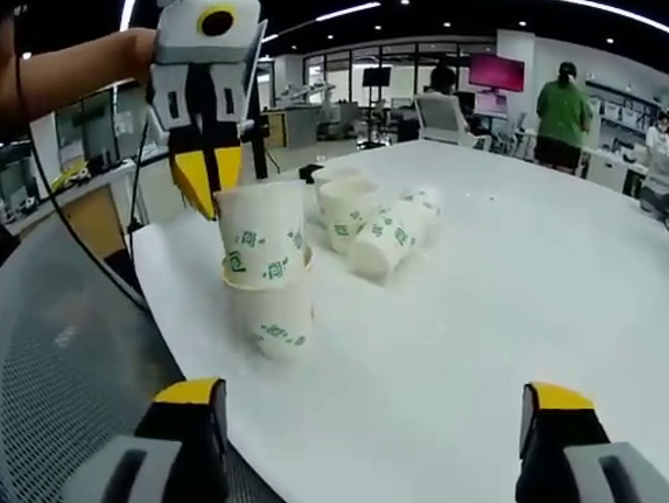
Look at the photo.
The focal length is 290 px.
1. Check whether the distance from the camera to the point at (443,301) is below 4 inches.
No
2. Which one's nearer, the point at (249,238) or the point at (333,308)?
The point at (249,238)
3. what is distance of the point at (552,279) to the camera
10.1 inches
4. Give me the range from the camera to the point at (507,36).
104.9 inches
